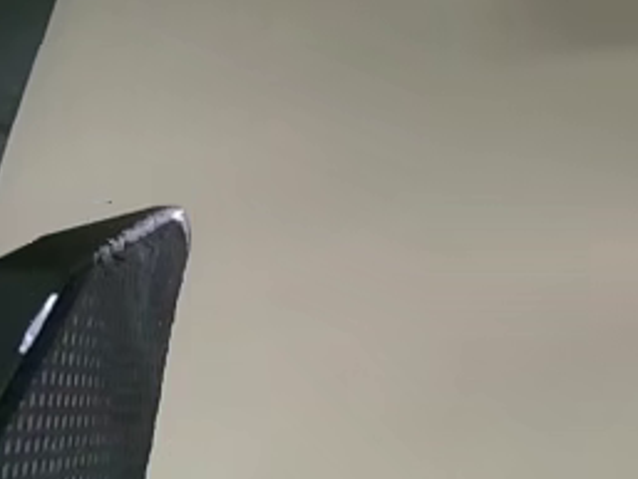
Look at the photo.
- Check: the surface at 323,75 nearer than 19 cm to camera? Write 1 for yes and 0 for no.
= 0
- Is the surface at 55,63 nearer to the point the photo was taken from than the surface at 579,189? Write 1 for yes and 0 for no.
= 0
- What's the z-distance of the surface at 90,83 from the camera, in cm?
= 29.4
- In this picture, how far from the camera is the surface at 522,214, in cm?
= 23.6
